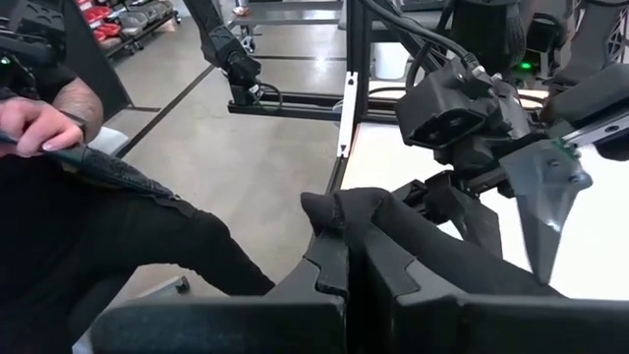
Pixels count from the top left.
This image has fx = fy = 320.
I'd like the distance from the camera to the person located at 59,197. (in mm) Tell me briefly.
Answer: The distance between the lens and the person located at 59,197 is 586mm.
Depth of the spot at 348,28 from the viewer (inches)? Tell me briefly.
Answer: In camera coordinates, the spot at 348,28 has a depth of 20.5in.
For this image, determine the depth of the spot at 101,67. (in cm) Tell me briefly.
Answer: The spot at 101,67 appears at a camera distance of 204.8cm.
